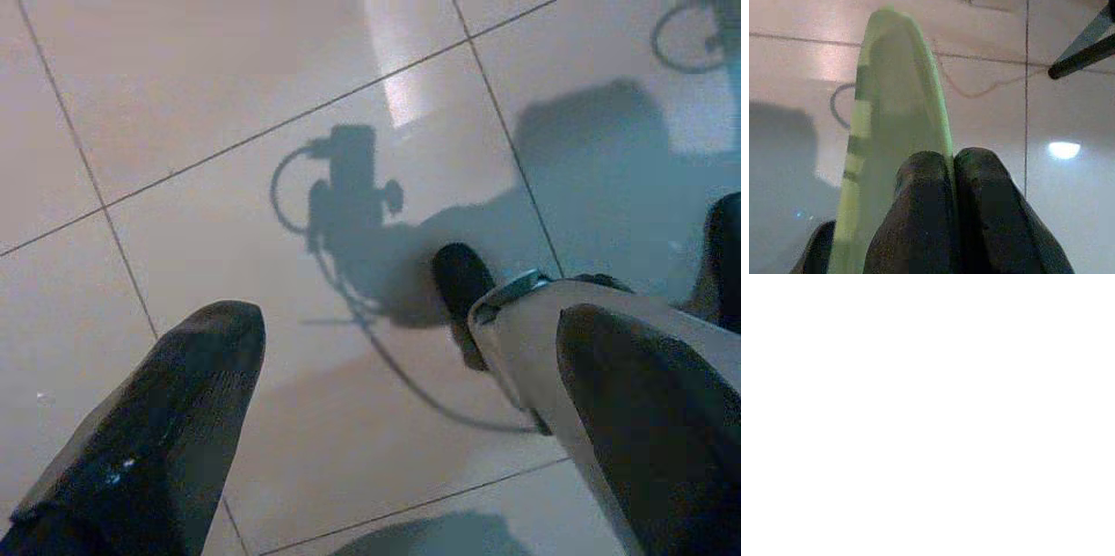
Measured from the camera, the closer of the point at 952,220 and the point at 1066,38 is the point at 952,220.
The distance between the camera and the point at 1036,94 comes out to 691 mm.
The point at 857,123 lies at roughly 224 mm from the camera.
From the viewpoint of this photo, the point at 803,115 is 596 mm away.
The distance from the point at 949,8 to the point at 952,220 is 643 mm.
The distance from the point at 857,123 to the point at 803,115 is 409 mm.
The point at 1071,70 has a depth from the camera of 667 mm.
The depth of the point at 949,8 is 660 mm.
